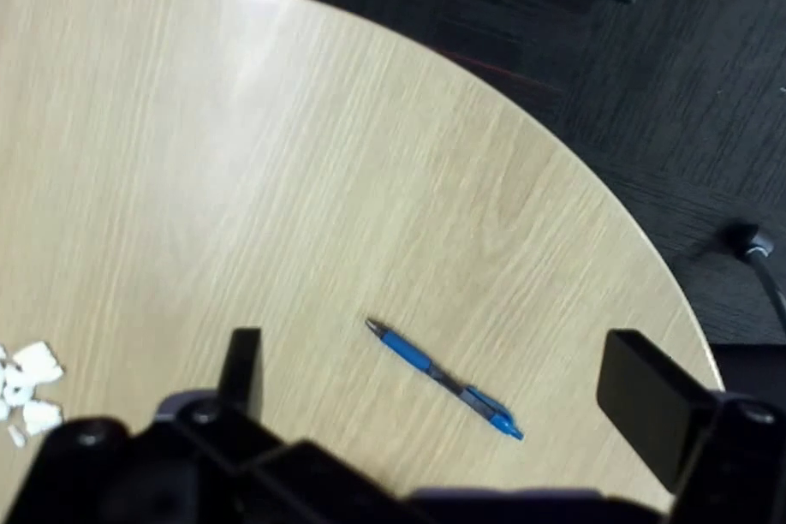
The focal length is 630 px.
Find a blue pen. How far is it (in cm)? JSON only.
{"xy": [443, 378], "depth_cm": 44.9}
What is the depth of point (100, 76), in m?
0.42
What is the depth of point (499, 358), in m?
0.45
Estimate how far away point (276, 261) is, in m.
0.45
